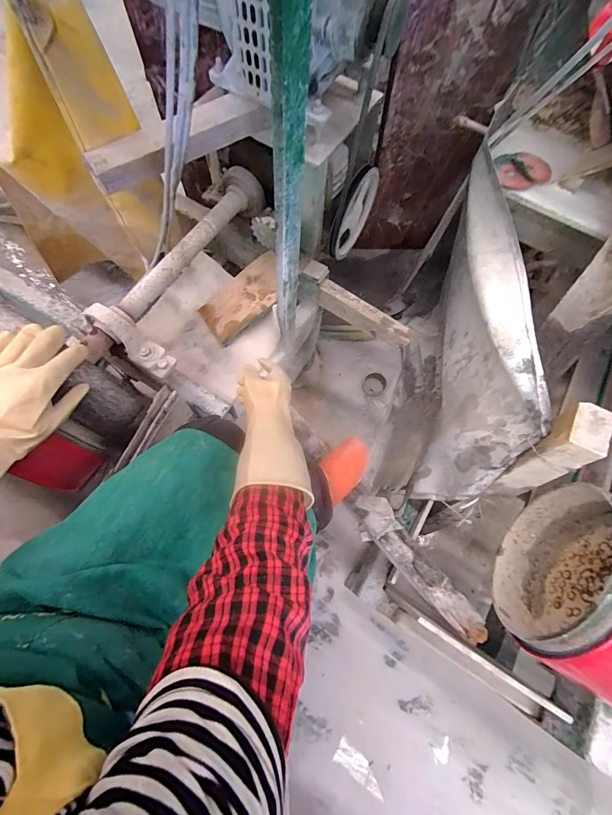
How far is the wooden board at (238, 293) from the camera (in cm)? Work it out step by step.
Opposite edges: (202, 318), (275, 257)
Real size ≈ 24.0 cm
Size in pixels = √((275 − 202)² + (318 − 257)²) = 95 px
Focal length ≈ 340 px
Distance = focal length × real size ÷ size in pixels = 340 × 24.0 ÷ 95 = 85.9 cm
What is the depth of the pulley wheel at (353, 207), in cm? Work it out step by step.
Opposite edges: (375, 166), (333, 259)
Real size ≈ 24.9 cm
Size in pixels = √((375 − 333)² + (259 − 166)²) = 102 px
Distance = focal length × real size ÷ size in pixels = 340 × 24.9 ÷ 102 = 83.0 cm
